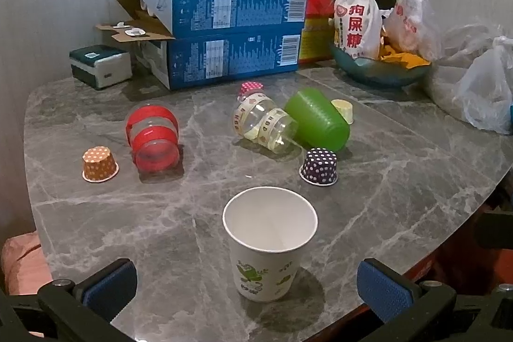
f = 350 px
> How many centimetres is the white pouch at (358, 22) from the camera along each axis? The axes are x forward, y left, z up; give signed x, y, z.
(64.0, -23.5, 33.6)
